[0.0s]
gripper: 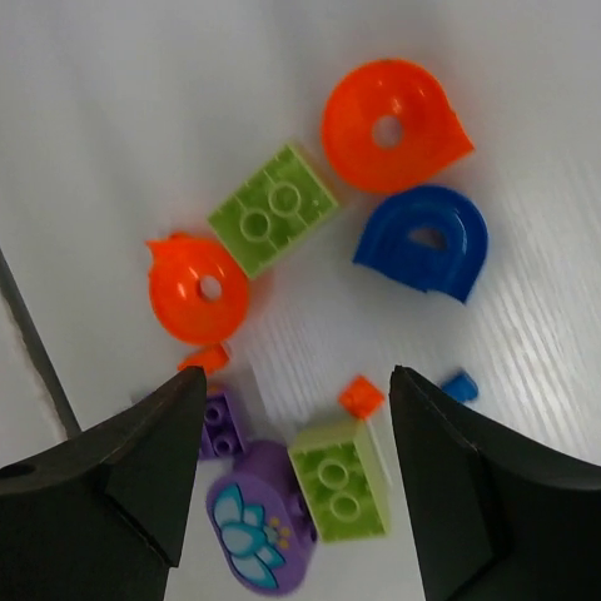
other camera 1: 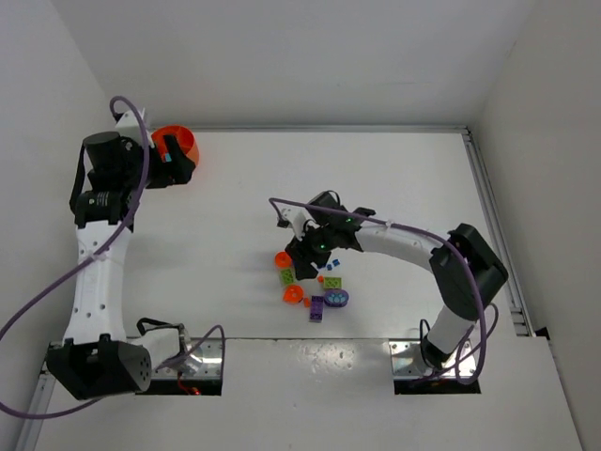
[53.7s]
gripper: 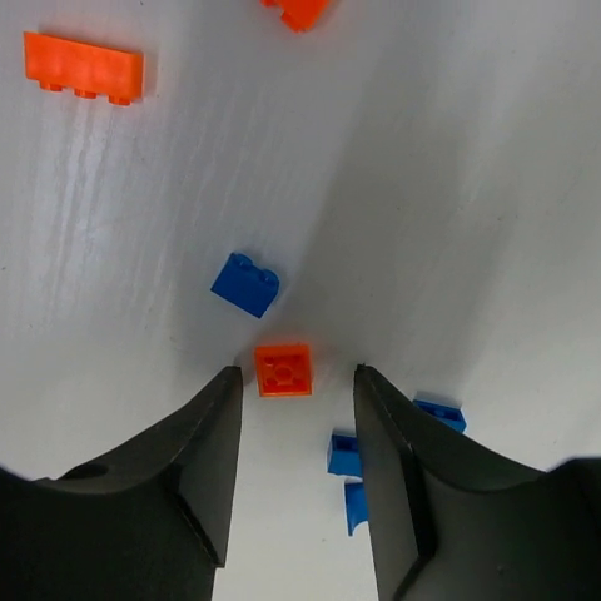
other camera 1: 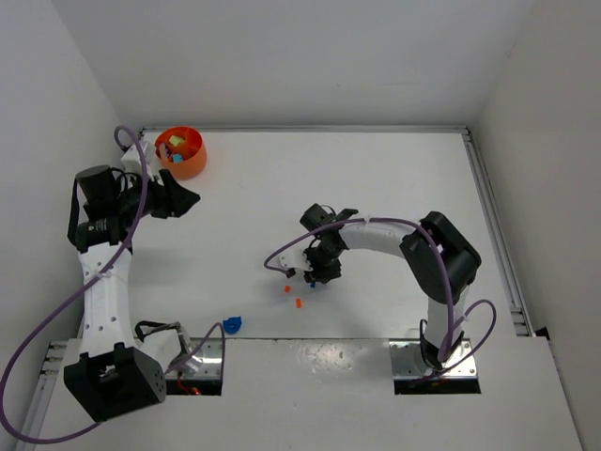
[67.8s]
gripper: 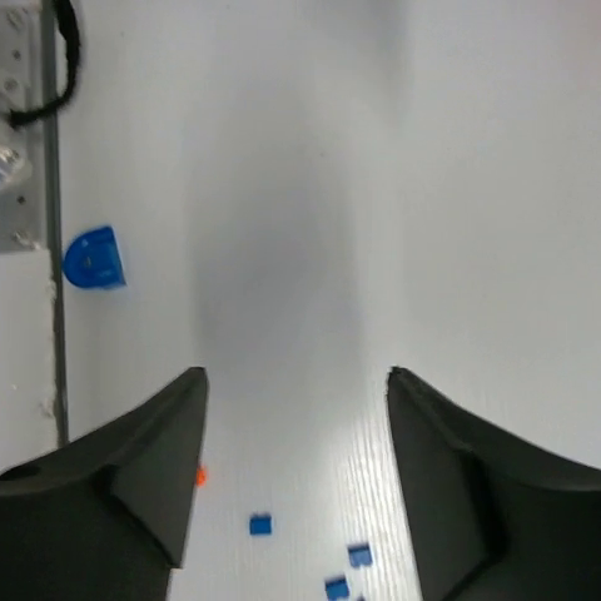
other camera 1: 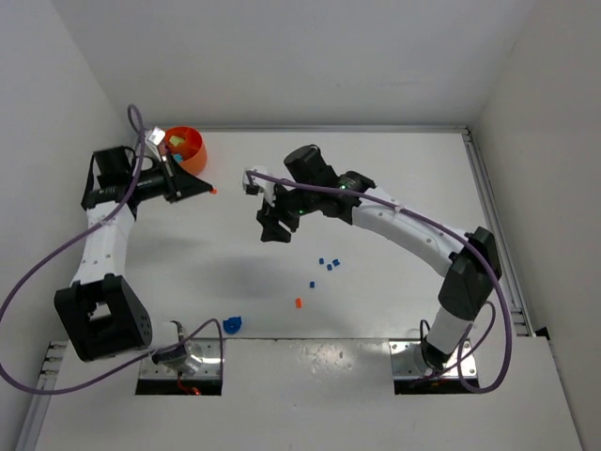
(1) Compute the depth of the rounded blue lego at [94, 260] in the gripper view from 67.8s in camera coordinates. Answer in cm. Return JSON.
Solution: {"estimate_cm": 36.5}
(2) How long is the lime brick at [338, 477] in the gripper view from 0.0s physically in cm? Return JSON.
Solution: {"estimate_cm": 5.2}
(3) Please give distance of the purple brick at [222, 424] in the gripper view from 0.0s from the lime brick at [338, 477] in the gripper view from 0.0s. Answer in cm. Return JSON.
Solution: {"estimate_cm": 5.8}
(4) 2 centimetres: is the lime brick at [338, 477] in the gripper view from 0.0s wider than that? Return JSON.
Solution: {"estimate": true}
